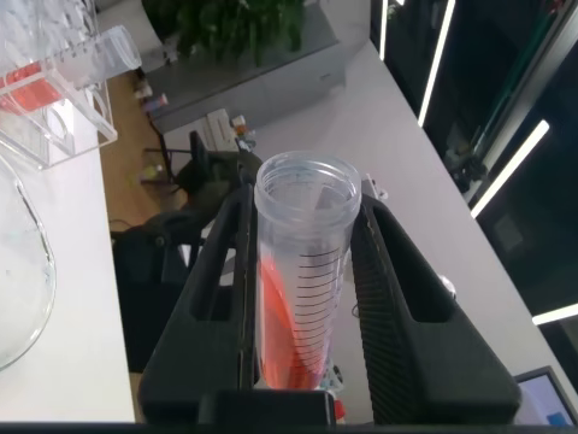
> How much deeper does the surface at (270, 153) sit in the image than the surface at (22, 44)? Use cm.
336cm.
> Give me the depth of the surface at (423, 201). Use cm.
331cm.
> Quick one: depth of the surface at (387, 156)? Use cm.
350cm.
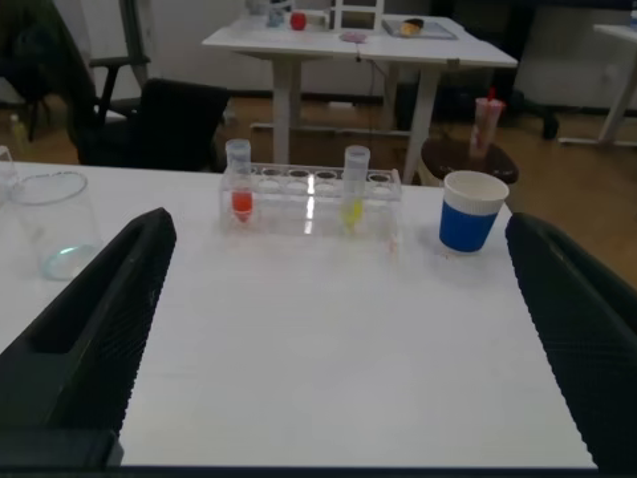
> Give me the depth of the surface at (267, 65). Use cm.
332cm.
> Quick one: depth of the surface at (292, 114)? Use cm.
281cm.
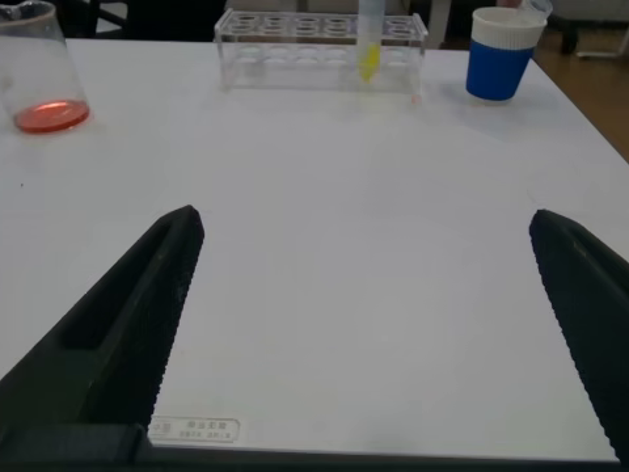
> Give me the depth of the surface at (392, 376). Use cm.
24cm.
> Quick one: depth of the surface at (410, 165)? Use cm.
40cm.
